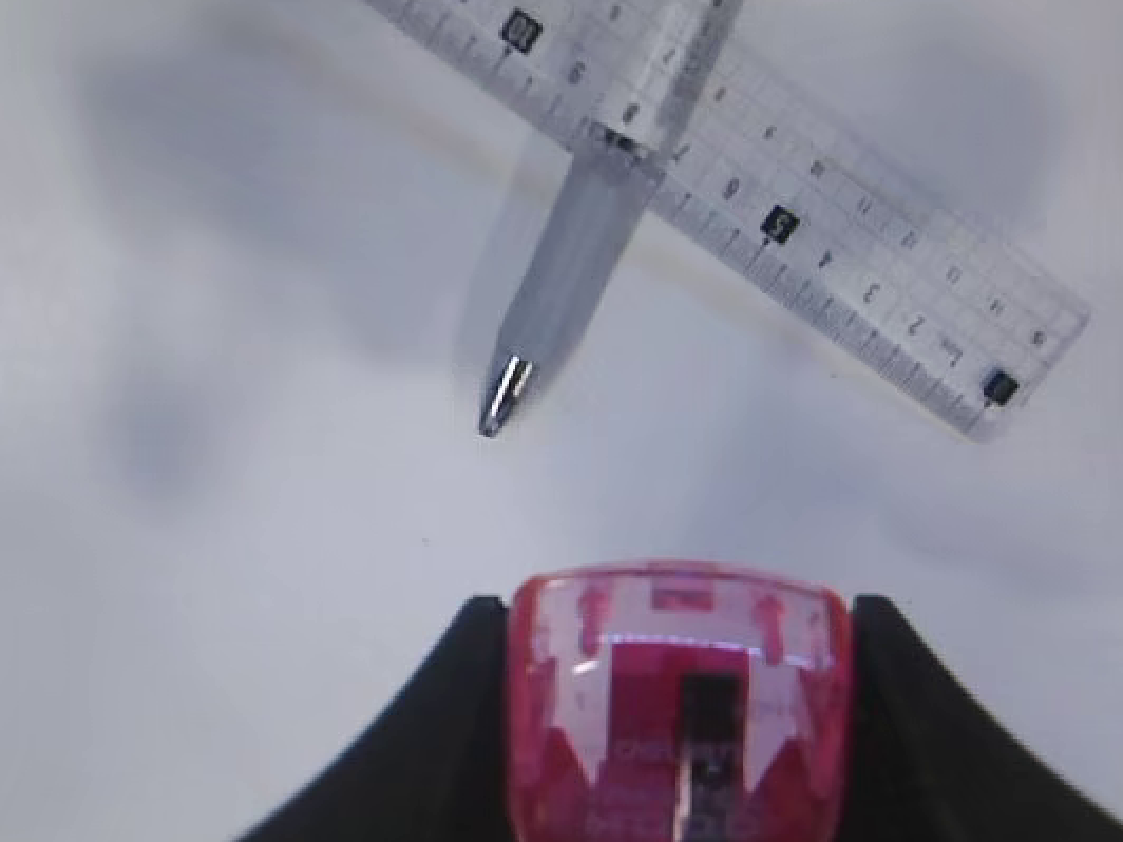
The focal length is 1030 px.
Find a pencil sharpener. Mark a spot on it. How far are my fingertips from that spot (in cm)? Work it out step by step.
Where the fingertips would meet: at (670, 622), depth ~ 12.1 cm
Pencil sharpener: at (678, 693), depth ~ 10.0 cm
Forward = object depth - fingertip depth = 10.0 - 12.1 = -2.1 cm
Right of the fingertips ~ 0.1 cm
Down from the fingertips ~ 0.2 cm
Straight-line distance = sqrt(forward**2 + right**2 + down**2) = sqrt((-2.1)**2 + 0.1**2 + 0.2**2) = 2.1 cm
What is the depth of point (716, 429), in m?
0.186
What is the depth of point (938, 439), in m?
0.186
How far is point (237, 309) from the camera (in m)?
0.181
